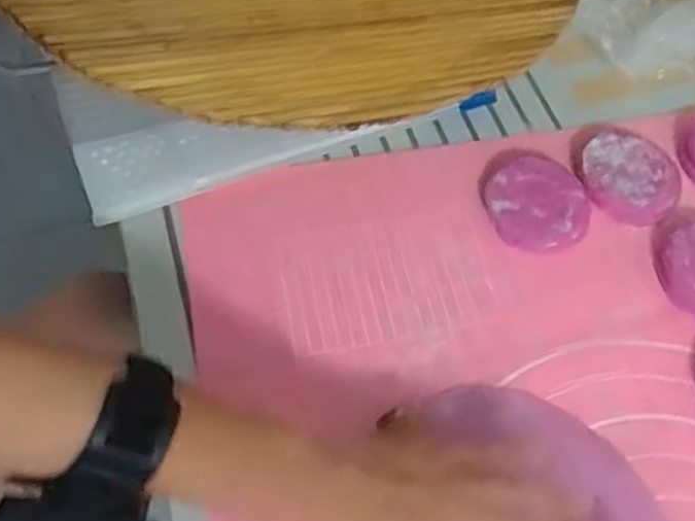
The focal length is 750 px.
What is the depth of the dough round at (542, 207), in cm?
56.0
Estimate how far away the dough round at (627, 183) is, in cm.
58.3
